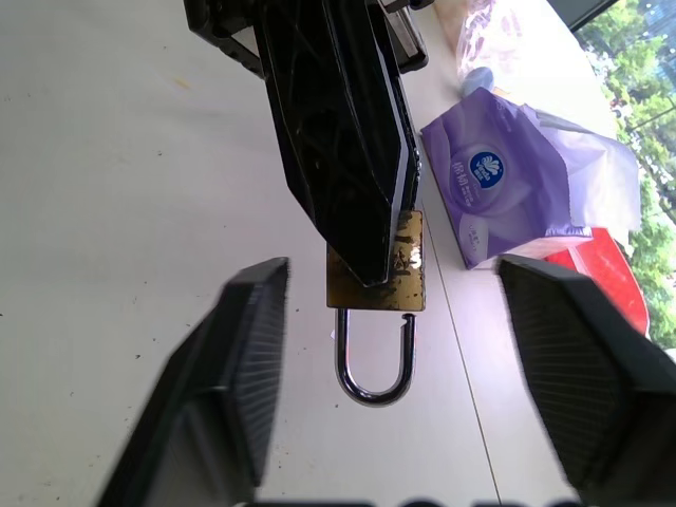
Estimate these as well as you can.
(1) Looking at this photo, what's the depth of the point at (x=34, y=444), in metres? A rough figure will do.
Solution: Estimated at 0.13 metres.
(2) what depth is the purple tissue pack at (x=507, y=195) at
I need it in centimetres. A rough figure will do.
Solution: Estimated at 31 centimetres.
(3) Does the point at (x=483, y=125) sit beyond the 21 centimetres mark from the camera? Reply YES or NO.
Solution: YES
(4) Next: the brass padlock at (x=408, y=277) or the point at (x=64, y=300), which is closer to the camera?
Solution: It looks like the brass padlock at (x=408, y=277) is nearer.
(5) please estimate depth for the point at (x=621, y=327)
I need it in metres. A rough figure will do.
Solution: Maybe 0.07 metres.
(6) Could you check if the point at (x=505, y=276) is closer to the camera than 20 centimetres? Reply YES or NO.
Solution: YES
